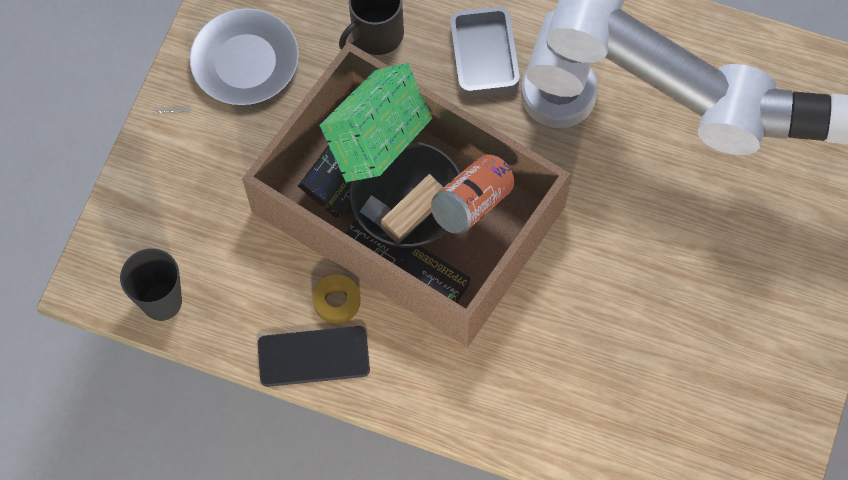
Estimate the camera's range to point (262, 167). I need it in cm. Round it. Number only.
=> 238
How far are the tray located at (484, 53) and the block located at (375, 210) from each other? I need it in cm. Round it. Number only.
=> 35
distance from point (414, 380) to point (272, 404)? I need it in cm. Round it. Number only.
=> 72
